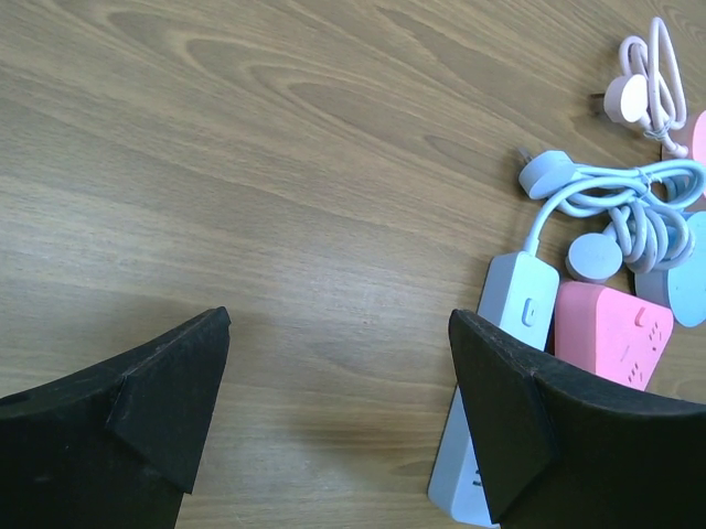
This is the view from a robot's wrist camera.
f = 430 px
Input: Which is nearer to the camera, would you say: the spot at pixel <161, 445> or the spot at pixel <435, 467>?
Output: The spot at pixel <161, 445>.
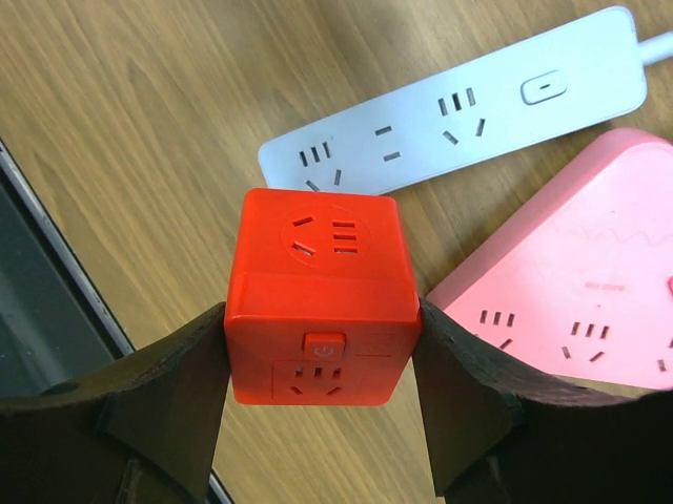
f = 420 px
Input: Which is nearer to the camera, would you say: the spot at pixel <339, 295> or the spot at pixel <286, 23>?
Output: The spot at pixel <339, 295>.
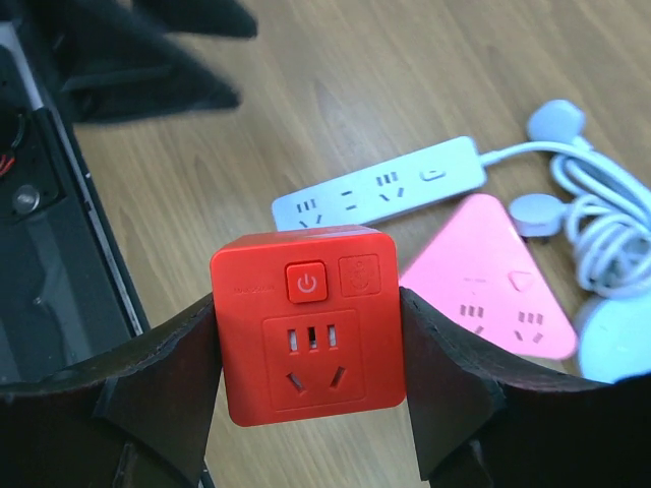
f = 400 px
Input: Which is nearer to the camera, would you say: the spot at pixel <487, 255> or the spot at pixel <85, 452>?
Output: The spot at pixel <85, 452>.
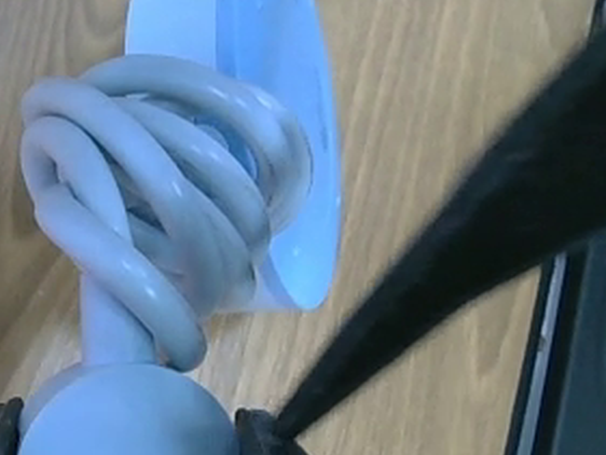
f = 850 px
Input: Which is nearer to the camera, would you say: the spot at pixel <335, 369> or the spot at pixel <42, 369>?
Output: The spot at pixel <335, 369>.
